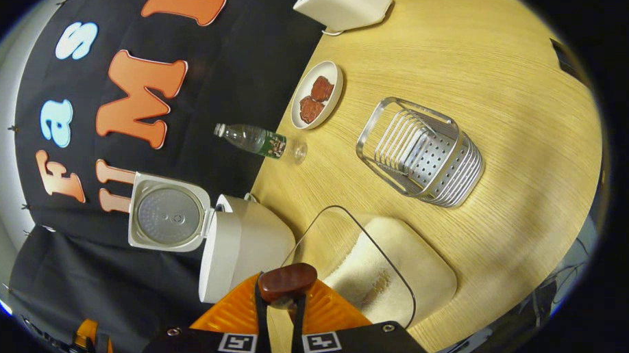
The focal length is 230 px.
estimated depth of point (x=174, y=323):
58.3 centimeters
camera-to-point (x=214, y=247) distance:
30.2 centimeters
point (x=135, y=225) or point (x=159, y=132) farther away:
point (x=159, y=132)
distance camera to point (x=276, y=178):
62.7 centimeters
